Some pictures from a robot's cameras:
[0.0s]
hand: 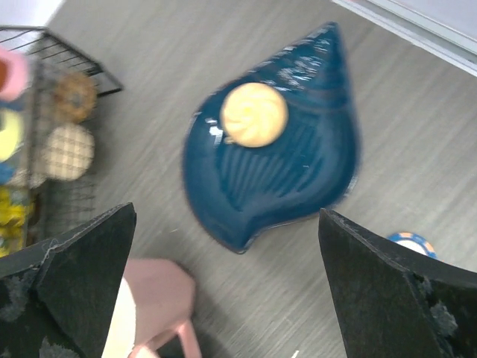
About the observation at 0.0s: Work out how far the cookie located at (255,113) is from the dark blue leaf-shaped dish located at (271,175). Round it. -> 0.06 metres
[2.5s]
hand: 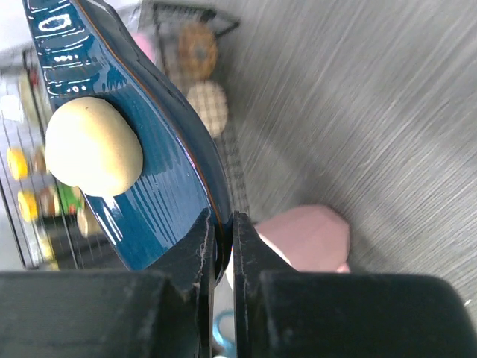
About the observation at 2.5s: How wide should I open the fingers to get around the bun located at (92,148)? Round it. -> 0.05 metres
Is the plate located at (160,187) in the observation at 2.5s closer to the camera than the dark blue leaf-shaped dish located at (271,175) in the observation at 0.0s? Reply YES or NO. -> YES
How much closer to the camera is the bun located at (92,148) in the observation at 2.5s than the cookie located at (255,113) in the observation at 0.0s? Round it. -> 0.12 metres
